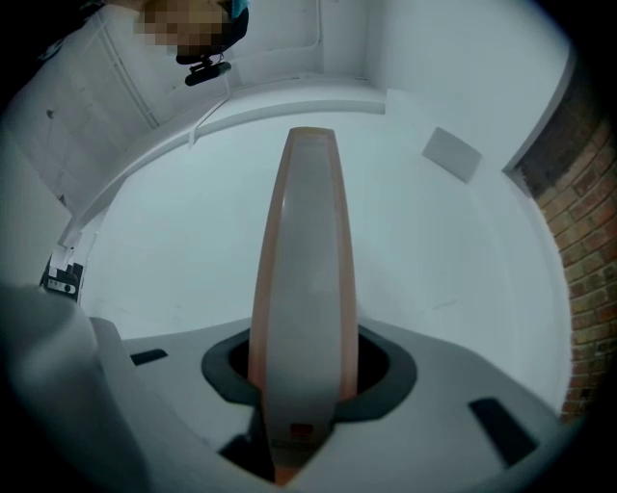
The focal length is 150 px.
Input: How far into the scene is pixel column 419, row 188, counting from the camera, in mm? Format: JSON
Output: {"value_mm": 392}
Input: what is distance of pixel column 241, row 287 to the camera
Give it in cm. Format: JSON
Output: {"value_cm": 30.6}
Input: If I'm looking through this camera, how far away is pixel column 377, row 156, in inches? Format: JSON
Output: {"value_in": 18.5}
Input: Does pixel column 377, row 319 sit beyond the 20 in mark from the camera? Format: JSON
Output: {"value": false}
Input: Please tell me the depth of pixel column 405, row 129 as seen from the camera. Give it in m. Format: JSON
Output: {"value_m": 0.552}
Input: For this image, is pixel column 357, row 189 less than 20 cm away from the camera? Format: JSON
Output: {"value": false}
